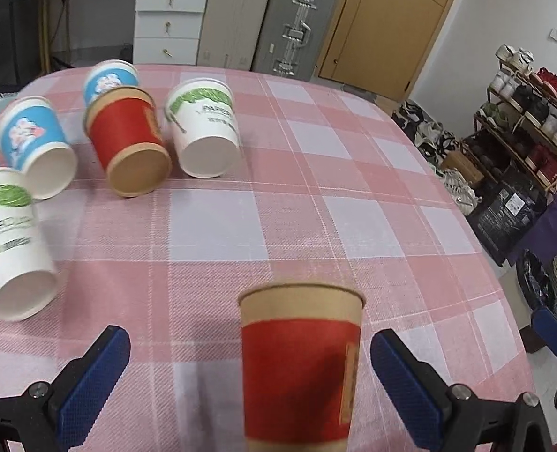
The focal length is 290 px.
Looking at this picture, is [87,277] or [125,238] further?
[125,238]

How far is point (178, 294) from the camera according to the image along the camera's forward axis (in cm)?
18.3

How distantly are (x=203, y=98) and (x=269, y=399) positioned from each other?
0.808ft

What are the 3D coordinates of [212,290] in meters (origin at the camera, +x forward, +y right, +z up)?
(0.193, -0.046, -0.045)

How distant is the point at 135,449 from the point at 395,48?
2.670m

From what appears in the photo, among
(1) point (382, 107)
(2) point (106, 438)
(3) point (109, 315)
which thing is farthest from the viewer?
(1) point (382, 107)

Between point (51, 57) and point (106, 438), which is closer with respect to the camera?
point (106, 438)

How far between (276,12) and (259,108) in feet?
4.077

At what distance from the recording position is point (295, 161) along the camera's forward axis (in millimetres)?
324

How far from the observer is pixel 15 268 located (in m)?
0.105

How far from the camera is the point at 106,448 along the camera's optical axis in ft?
0.338

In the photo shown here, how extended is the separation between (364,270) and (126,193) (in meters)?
0.217

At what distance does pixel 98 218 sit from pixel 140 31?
57.75 inches

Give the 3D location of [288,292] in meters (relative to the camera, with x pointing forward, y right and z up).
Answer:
(0.132, 0.005, -0.031)

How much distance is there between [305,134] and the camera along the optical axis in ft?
1.235

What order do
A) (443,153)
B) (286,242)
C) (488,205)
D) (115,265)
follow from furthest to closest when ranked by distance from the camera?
(443,153), (488,205), (286,242), (115,265)

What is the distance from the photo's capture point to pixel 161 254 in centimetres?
19.9

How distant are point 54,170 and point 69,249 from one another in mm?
73

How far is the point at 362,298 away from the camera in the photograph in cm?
14.6

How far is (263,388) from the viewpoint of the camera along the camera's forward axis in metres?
0.117

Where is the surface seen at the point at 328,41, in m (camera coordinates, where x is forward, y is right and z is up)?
(1.835, 0.408, 1.394)

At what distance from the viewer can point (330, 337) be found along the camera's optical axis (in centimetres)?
12.3

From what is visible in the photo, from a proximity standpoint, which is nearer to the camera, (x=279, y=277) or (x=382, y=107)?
(x=279, y=277)
